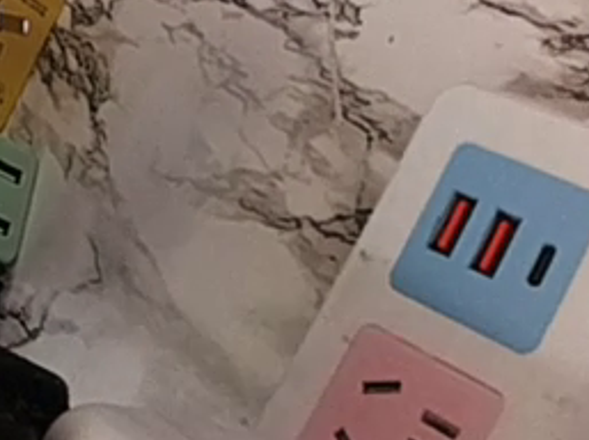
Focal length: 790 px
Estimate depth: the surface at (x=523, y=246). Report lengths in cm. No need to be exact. 15 cm
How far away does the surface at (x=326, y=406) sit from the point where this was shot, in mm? 155 mm
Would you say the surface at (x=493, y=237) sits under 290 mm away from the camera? yes
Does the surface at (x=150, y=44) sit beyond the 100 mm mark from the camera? yes
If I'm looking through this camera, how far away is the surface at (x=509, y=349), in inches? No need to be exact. 6 in
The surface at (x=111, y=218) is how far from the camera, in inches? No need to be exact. 9 in
